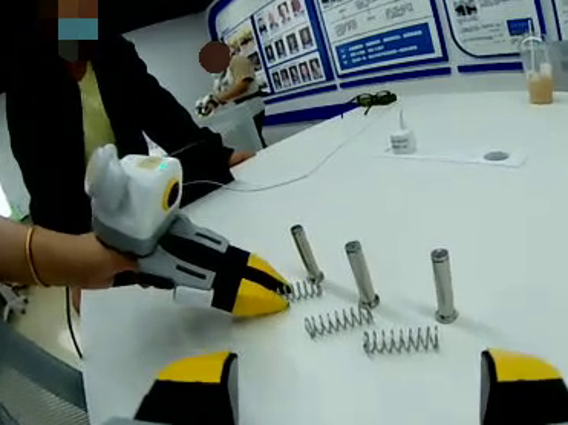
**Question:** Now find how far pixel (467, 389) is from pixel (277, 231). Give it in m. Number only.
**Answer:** 0.311

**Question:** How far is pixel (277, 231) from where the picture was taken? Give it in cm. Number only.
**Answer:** 42.4

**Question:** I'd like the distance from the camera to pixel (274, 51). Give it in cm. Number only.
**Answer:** 343.9

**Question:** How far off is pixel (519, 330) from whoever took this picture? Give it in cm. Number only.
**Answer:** 15.8

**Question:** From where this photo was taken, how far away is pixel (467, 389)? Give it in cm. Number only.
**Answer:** 14.4

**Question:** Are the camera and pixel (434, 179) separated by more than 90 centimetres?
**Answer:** no

